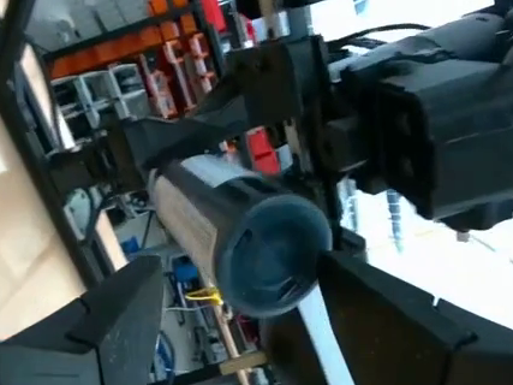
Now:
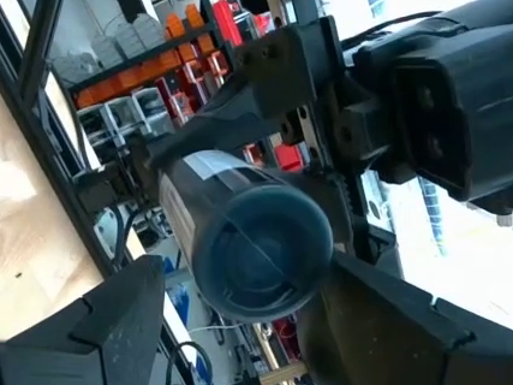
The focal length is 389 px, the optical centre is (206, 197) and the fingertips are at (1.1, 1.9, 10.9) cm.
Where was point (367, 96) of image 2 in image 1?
[349, 113]
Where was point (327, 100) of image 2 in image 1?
[312, 113]
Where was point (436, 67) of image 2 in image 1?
[414, 100]
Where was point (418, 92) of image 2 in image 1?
[397, 115]
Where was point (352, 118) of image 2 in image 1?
[335, 133]
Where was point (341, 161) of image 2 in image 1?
[322, 171]
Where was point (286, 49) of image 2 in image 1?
[277, 64]
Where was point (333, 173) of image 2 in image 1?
[313, 180]
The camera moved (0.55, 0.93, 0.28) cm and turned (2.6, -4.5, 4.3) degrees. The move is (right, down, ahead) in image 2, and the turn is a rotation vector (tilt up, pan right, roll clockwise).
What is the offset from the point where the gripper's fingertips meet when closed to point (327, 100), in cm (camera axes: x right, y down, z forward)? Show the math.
Same point in image 1: (312, 113)
Lens distortion: small
Without the rotation = (312, 113) rotated by (-2.6, 4.5, -4.3) degrees = (338, 121)
Disparity in y = 121 - 100 = 21 px
Pixels from centre = 121 - 197 = -76 px
Depth = (focal length × move down - pixels from centre × move ahead) / disparity = (389 × 0.93 - (-76) × 0.28) / 21 = (361.77 - (-21.28)) / 21 = 383.05 / 21 = 18.2 cm
Right of the camera = (x - centre x) × depth / focal length = (327 - 206) × 18.2 / 389 = 5.7 cm
Down from the camera = (y - centre y) × depth / focal length = (100 - 197) × 18.2 / 389 = -4.5 cm
From the fingertips = (right, down, depth) - fingertips = (5.7, -4.5, 18.2) - (1.1, 1.9, 10.9) = (4.6, -6.4, 7.3) cm
Would closing now pinch that exact spot? no
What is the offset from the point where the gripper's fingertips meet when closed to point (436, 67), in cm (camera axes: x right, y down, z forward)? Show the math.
Same point in image 1: (414, 100)
Lens distortion: small
Without the rotation = (414, 100) rotated by (-2.6, 4.5, -4.3) degrees = (445, 98)
Disparity in y = 98 - 67 = 31 px
Pixels from centre = 98 - 197 = -99 px
Depth = (focal length × move down - pixels from centre × move ahead) / disparity = (389 × 0.93 - (-99) × 0.28) / 31 = (361.77 - (-27.72)) / 31 = 389.49 / 31 = 12.6 cm
Right of the camera ≈ 7.6 cm
Down from the camera ≈ -4.2 cm
From the fingertips = (right, down, depth) - fingertips = (7.6, -4.2, 12.6) - (1.1, 1.9, 10.9) = (6.5, -6.1, 1.7) cm
Would closing now pinch that exact spot? no
